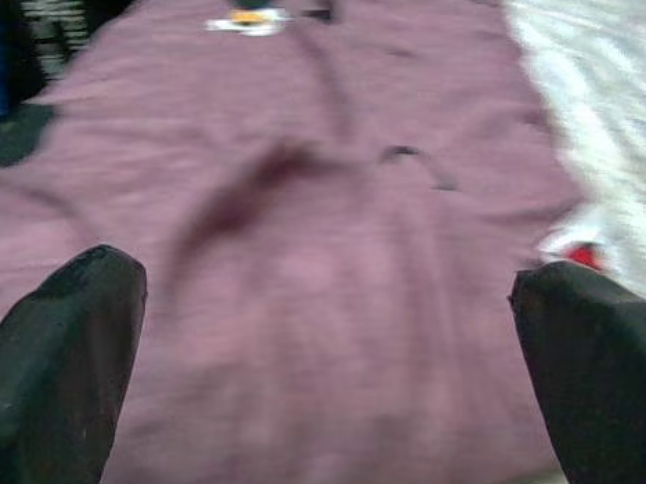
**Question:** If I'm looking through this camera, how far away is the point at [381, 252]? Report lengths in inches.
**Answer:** Estimated at 8.0 in.

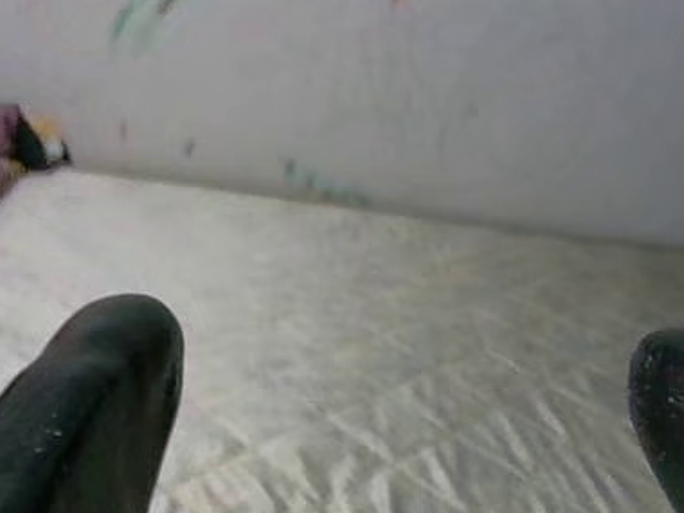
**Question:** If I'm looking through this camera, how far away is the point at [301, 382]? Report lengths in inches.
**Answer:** Estimated at 31.6 in.

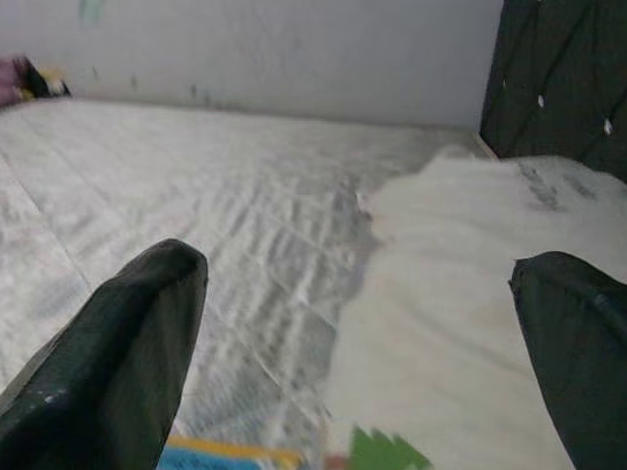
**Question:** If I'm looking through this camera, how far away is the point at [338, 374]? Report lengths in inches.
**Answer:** Estimated at 11.9 in.

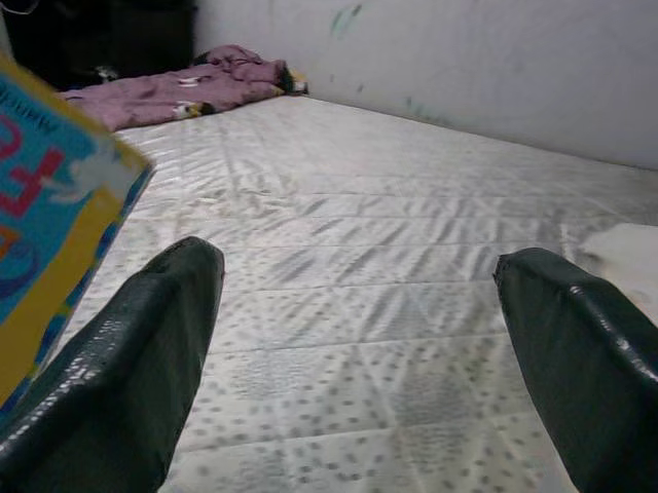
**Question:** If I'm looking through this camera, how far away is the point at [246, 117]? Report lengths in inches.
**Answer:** Estimated at 48.2 in.

